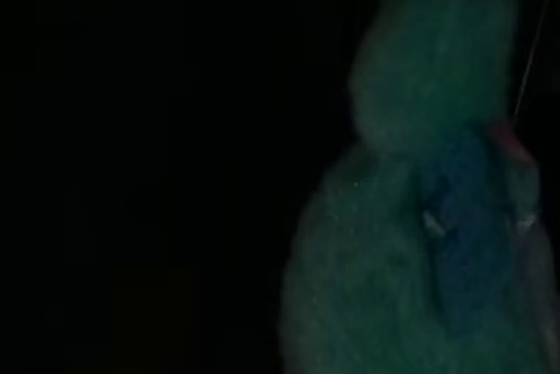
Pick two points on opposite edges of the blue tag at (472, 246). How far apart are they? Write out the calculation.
True span: about 2.2 cm
Edges: (452, 140), (484, 310)
Apparent span = sqrt((484 - 452)^2 + (310 - 140)^2) = 173 px
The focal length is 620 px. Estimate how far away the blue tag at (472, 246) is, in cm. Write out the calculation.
Distance = focal length * true span / apparent span = 620 * 2.2 / 173 = 7.9 cm
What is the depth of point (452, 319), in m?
0.080
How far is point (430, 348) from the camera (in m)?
0.080
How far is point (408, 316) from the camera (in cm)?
8.0
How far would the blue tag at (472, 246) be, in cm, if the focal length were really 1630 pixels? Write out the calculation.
Distance = focal length * true span / apparent span = 1630 * 2.2 / 173 = 20.7 cm
